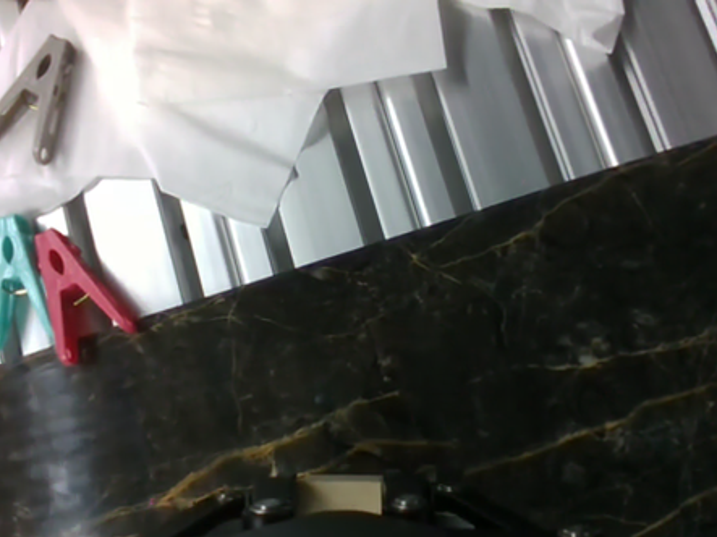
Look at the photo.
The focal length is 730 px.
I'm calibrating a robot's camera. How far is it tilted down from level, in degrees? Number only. 78
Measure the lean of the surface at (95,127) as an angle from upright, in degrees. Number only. 84
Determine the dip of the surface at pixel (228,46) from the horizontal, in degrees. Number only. 4
